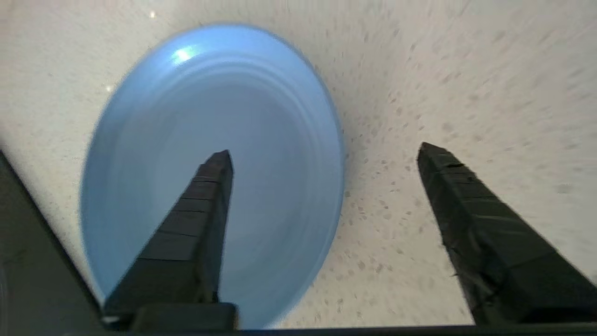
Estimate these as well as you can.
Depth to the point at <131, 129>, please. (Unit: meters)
0.228

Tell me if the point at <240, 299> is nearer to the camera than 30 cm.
yes

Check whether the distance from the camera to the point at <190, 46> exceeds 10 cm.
yes

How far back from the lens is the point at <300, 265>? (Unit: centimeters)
16.9

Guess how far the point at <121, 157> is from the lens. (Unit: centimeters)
22.9

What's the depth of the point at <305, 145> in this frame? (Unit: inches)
7.1

